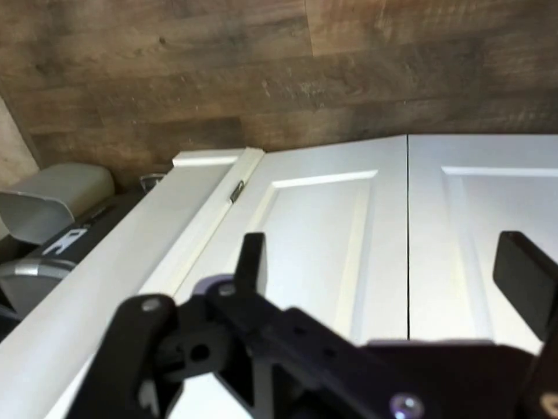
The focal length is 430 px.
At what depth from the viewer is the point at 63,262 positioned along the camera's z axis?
1.047m

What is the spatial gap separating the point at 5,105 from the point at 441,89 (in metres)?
1.471

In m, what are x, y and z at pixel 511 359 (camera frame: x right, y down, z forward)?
(0.050, 0.033, 0.090)

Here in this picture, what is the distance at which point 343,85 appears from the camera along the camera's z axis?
48.86 inches

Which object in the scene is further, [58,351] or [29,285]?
[29,285]

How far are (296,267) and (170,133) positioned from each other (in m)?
0.831

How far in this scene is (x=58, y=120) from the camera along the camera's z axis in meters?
1.547

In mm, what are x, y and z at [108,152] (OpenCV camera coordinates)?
(-606, -205, 1568)

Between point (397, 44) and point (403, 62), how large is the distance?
0.051 metres

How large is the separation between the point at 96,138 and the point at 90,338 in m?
0.955

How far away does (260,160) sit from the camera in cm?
135.7

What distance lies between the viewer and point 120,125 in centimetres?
149.6

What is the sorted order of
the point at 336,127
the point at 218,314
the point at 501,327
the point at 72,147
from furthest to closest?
the point at 72,147 > the point at 336,127 > the point at 501,327 > the point at 218,314

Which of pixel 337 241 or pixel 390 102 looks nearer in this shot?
pixel 337 241

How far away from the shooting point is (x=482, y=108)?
1178 mm

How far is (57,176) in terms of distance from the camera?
1490 millimetres

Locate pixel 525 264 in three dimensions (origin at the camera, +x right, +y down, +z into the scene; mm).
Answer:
(81, 18, 136)

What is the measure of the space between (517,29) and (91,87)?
128.4 cm

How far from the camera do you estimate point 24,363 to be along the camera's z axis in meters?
0.772

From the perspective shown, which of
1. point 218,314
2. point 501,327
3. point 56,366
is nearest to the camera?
point 218,314

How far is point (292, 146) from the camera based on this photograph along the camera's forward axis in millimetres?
1386

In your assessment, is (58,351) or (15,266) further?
(15,266)

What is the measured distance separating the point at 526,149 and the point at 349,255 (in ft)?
2.097
